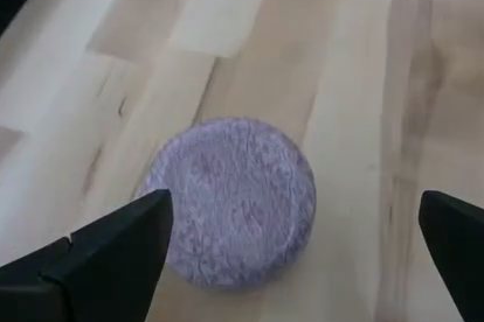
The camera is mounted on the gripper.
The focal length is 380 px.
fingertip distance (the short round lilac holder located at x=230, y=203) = 2.6 centimeters.
